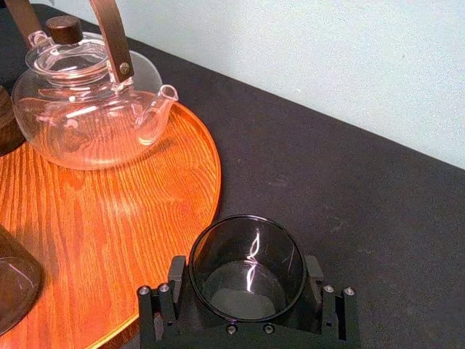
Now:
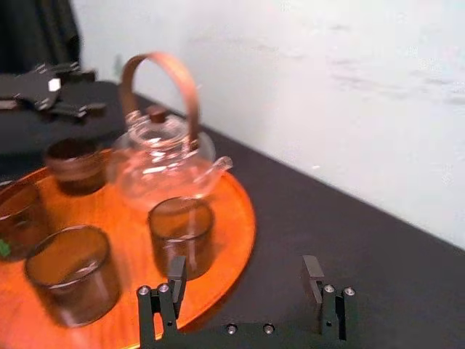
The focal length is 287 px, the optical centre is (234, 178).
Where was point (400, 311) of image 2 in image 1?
[406, 266]
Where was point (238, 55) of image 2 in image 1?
out of view
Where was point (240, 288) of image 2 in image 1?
hidden
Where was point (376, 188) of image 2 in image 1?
[373, 110]
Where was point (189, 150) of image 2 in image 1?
[119, 79]
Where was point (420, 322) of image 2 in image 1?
[430, 277]
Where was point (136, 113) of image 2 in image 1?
[41, 32]
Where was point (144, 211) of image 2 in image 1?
[77, 169]
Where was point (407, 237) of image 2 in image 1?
[411, 169]
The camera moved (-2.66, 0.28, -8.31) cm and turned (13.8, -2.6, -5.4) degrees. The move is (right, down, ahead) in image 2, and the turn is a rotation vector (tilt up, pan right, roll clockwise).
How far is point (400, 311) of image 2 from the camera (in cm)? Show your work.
In image 1: (406, 266)
Lens distortion: small
With the camera's turn undone = (406, 266) rotated by (-13.8, 2.6, 5.4) degrees = (433, 374)
Parallax in y = 374 − 311 = 63 px
Pixels from centre = 374 − 178 = 196 px
Depth = (focal length × move down − pixels from centre × move ahead) / parallax = (287 × 0.28 − 196 × (-8.31)) / 63 = (80.36 − (-1628.76)) / 63 = 1709.12 / 63 = 27.1 cm
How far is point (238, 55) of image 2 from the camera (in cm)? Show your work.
In image 1: out of view, so can't triangulate
Depth by eye ≈ 50.0 cm
